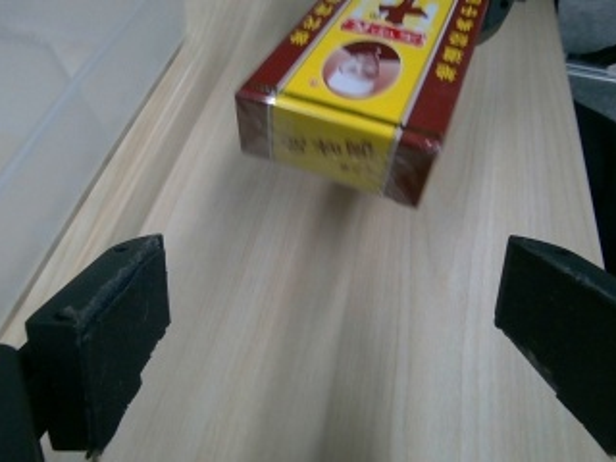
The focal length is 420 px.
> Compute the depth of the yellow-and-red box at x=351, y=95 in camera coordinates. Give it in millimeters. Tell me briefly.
The camera sees the yellow-and-red box at x=351, y=95 at a depth of 125 millimeters.
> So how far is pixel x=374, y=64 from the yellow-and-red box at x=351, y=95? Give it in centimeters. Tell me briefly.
The distance of pixel x=374, y=64 from the yellow-and-red box at x=351, y=95 is about 1.8 centimeters.
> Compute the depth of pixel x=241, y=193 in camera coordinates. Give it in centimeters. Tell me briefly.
Relative to the camera, pixel x=241, y=193 sits at a depth of 19.0 centimeters.
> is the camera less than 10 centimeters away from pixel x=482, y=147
no
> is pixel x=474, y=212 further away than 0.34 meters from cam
no
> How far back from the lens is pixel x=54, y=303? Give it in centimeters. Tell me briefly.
Pixel x=54, y=303 sits 6.4 centimeters from the camera.
